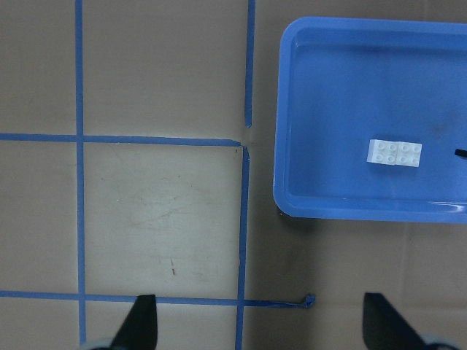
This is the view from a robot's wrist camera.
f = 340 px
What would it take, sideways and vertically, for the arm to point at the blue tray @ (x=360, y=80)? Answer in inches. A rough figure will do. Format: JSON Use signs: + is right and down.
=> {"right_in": 6, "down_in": -6}
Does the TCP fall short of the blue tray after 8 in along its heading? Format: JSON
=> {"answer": true}
